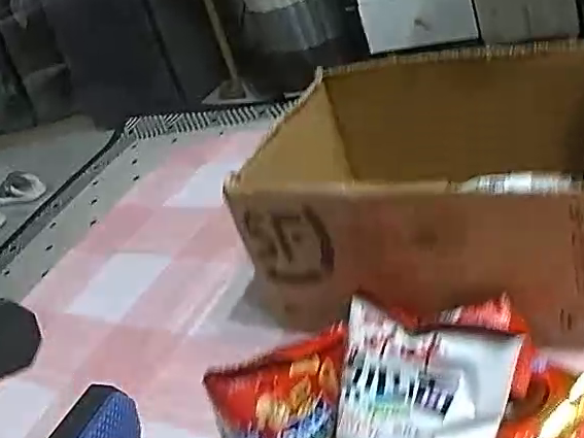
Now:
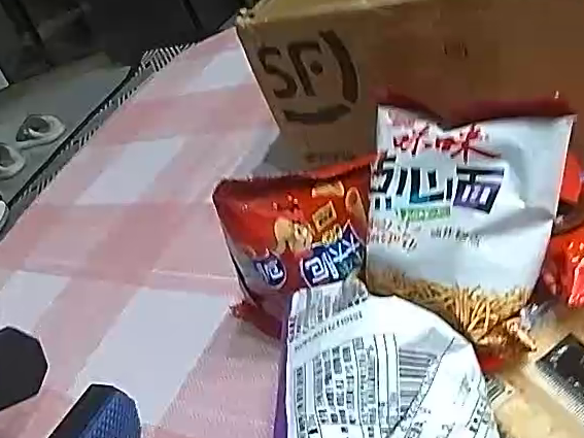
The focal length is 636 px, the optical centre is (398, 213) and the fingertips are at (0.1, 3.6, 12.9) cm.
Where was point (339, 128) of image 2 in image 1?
[316, 292]
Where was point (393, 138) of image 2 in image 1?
[364, 335]
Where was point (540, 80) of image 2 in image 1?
[501, 267]
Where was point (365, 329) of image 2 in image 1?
out of view
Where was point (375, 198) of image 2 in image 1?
[346, 388]
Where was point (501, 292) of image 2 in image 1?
out of view
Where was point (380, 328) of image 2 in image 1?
out of view
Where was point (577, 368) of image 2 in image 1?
out of view
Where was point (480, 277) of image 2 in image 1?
out of view
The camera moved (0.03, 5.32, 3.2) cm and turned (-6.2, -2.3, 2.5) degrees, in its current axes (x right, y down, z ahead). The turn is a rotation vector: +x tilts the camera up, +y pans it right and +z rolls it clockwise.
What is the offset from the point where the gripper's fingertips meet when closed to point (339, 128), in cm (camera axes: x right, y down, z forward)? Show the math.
Match in image 1: (316, 292)
Lens distortion: small
With the camera's turn undone = (316, 292) rotated by (6.2, 2.3, -2.5) degrees = (344, 225)
Parallax in y = 225 − 128 = 97 px
Pixels from centre = 225 − 213 = 12 px
Depth = (focal length × move down − pixels from centre × move ahead) / parallax = (636 × 5.32 − 12 × 3.2) / 97 = (3383.52 − 38.4) / 97 = 3345.12 / 97 = 34.5 cm
Right of the camera = (x − centre x) × depth / focal length = (339 − 398) × 34.5 / 636 = -3.2 cm
Down from the camera = (y − centre y) × depth / focal length = (128 − 213) × 34.5 / 636 = -4.6 cm
Offset = (right, down, depth) − fingertips = (-3.2, -4.6, 34.5) − (0.1, 3.6, 12.9) = (-3.3, -8.2, 21.6) cm
Between the fingers? no
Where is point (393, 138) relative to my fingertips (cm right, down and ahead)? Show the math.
Match in image 1: (364, 335)
Lens distortion: small
With the camera's turn undone = (364, 335) rotated by (6.2, 2.3, -2.5) degrees = (394, 266)
Parallax in y = 266 − 138 = 128 px
Pixels from centre = 266 − 213 = 53 px
Depth = (focal length × move down − pixels from centre × move ahead) / parallax = (636 × 5.32 − 53 × 3.2) / 128 = (3383.52 − 169.6) / 128 = 3213.92 / 128 = 25.1 cm
Right of the camera = (x − centre x) × depth / focal length = (393 − 398) × 25.1 / 636 = -0.2 cm
Down from the camera = (y − centre y) × depth / focal length = (138 − 213) × 25.1 / 636 = -3.0 cm
Offset = (right, down, depth) − fingertips = (-0.2, -3.0, 25.1) − (0.1, 3.6, 12.9) = (-0.3, -6.6, 12.2) cm
Between the fingers? no
